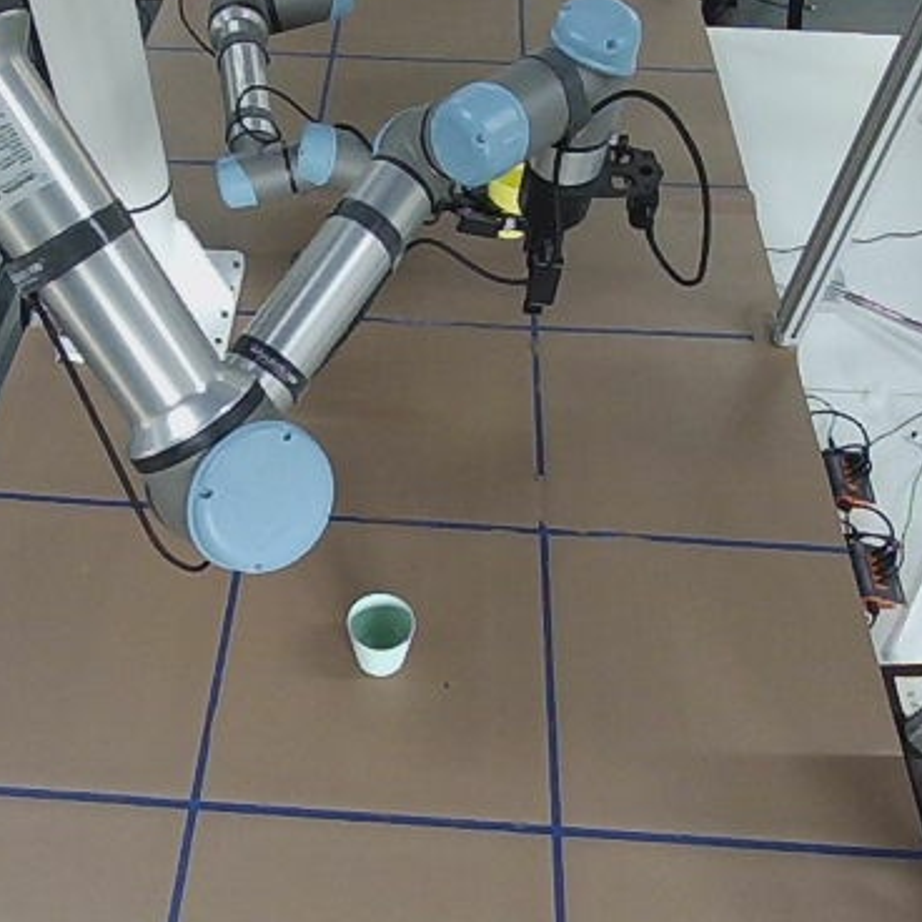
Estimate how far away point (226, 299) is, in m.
1.471
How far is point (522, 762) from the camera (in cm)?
105.4
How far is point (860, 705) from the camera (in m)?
1.092
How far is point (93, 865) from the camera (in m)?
0.985
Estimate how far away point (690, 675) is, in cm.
111.8
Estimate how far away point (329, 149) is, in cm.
122.2
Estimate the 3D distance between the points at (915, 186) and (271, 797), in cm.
178.1
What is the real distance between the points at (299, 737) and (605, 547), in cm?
47.7
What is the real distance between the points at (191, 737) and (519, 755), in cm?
37.8
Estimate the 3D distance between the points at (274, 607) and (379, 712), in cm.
19.6
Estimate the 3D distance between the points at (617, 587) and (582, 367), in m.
0.400
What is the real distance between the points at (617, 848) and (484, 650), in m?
0.272
